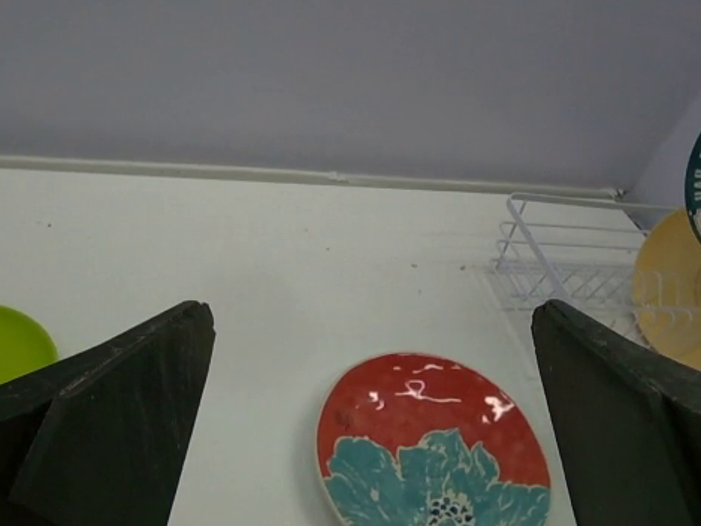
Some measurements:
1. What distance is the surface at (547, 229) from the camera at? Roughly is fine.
Approx. 841 mm.
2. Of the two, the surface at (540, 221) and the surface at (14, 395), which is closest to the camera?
The surface at (14, 395).
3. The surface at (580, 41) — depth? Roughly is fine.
Approx. 757 mm.
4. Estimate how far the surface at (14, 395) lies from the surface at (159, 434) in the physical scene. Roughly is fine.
Approx. 36 mm.
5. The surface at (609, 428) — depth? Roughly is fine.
Approx. 97 mm.
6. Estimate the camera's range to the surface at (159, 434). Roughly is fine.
Approx. 122 mm.
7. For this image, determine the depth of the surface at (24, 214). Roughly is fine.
Approx. 605 mm.
